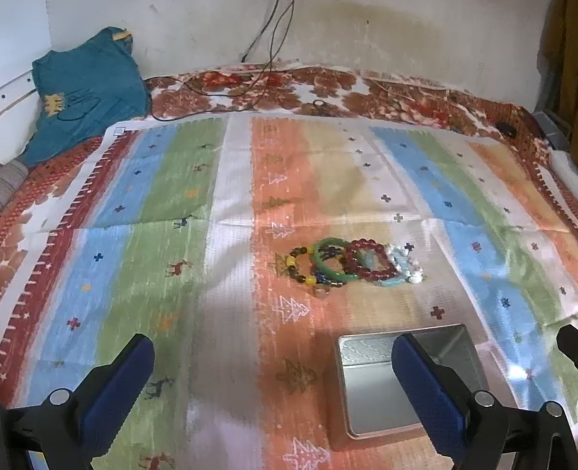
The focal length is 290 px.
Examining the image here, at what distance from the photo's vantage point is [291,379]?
26.3 centimetres

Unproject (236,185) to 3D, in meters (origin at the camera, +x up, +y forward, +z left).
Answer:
(0.085, 0.491, 0.088)

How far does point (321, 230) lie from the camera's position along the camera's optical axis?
42.8 cm

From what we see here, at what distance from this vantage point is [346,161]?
0.575 m

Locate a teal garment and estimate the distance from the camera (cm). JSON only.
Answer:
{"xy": [87, 90], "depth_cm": 66.3}

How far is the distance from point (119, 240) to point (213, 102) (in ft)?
1.860

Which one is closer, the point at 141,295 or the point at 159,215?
the point at 141,295

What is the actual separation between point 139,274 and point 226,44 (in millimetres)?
886

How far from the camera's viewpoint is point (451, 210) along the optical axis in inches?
19.33

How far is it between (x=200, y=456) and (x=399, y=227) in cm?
40.8

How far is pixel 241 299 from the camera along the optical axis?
327 millimetres

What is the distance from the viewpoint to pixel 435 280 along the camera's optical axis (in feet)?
1.207

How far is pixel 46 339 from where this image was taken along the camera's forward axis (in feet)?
0.815

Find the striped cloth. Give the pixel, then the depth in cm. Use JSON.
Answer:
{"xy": [183, 247], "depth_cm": 38.2}

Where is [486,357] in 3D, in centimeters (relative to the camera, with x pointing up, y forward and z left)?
(-14.0, 26.7, -23.9)

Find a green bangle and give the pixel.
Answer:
(332, 259)

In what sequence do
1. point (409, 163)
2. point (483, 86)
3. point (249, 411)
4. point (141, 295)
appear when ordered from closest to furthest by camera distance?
1. point (249, 411)
2. point (141, 295)
3. point (409, 163)
4. point (483, 86)

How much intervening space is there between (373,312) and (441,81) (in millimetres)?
1070

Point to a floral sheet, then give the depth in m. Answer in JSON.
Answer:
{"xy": [315, 90], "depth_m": 0.855}

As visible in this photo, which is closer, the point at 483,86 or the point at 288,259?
the point at 288,259

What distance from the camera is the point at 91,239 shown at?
382 mm
